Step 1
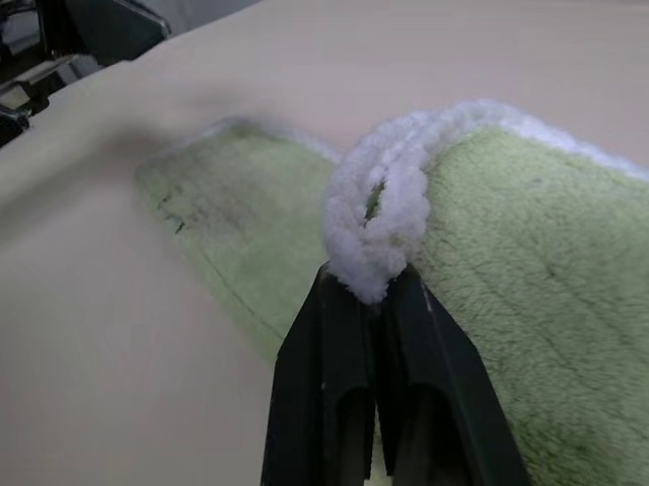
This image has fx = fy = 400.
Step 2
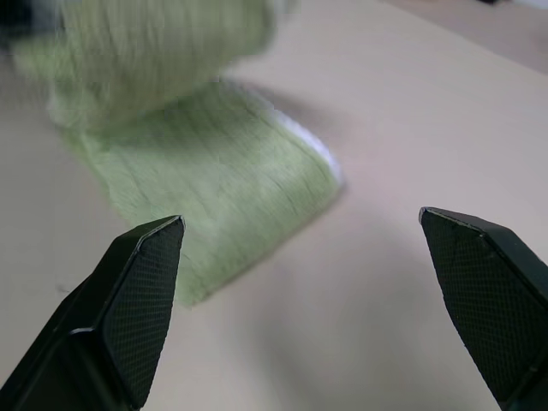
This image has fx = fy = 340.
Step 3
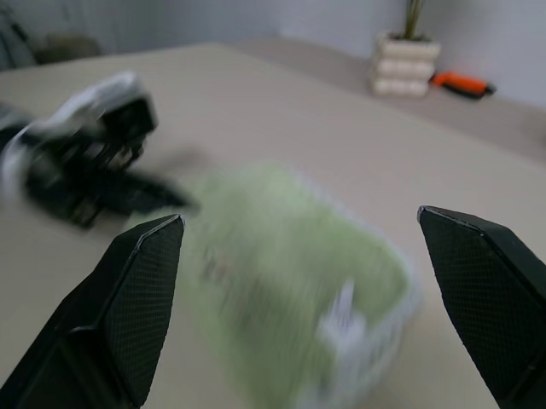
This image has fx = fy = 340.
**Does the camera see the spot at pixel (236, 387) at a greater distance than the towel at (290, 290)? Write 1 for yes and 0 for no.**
0

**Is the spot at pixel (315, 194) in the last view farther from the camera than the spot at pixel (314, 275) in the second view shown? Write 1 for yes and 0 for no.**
1

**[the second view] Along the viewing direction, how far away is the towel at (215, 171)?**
~22.2 centimeters

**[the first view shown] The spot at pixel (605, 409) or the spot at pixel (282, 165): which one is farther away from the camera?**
the spot at pixel (282, 165)

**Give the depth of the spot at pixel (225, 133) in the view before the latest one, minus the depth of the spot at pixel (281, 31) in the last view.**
-59.1 centimeters

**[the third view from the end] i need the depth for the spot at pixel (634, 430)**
~7.5 centimeters

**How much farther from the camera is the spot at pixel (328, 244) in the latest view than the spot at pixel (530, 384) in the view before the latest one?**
19.0 centimeters

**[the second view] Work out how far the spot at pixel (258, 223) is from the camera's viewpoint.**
~20.1 centimeters

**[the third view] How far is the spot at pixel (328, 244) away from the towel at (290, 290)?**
~5.4 centimeters

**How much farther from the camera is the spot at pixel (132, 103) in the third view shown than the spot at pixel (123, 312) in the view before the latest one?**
17.2 centimeters

